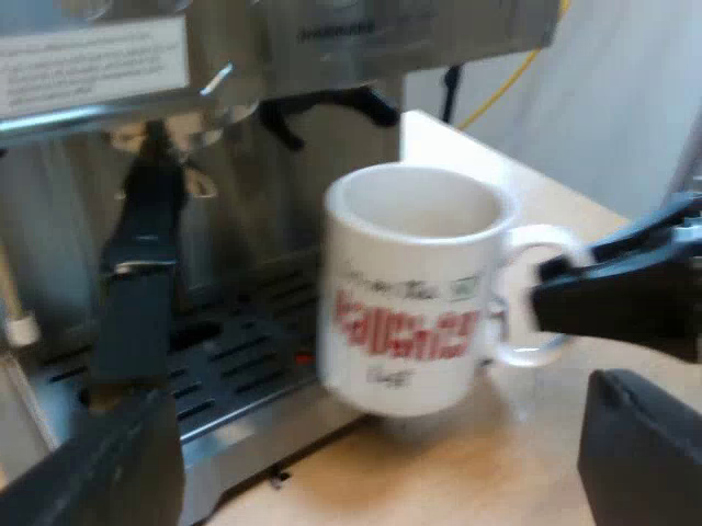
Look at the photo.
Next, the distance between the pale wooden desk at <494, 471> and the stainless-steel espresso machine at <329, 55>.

268 millimetres

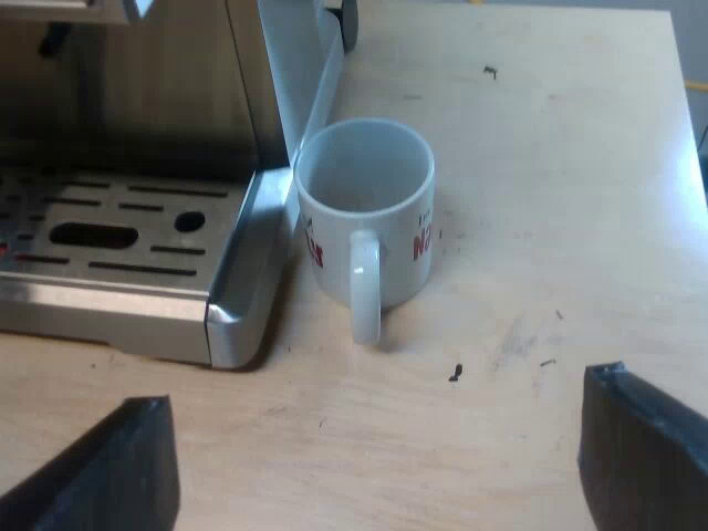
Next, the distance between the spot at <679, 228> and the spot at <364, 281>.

245 millimetres

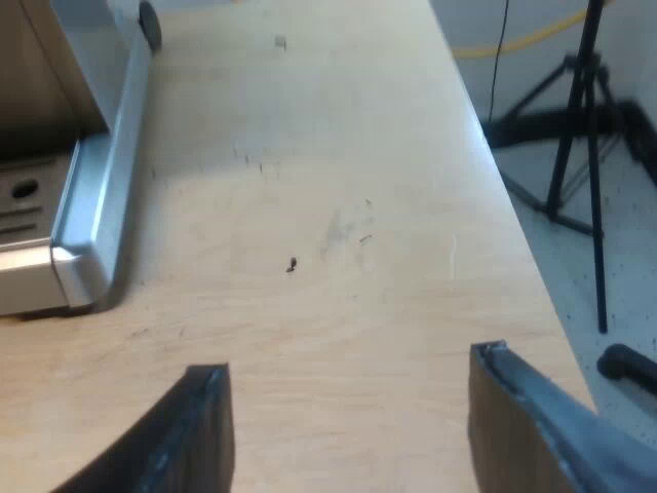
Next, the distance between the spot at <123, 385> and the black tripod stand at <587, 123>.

1124 millimetres

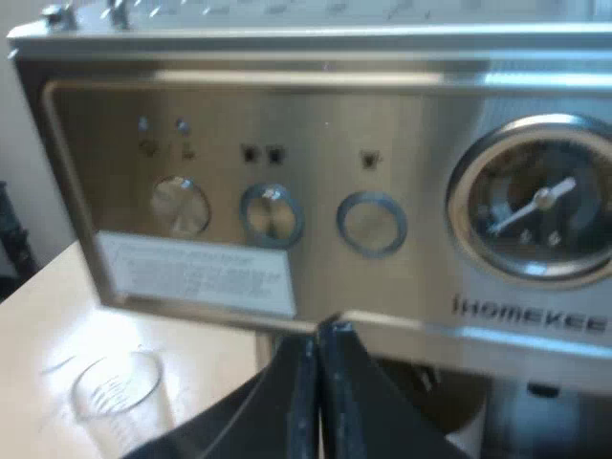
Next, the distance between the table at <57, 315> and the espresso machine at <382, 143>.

529 millimetres

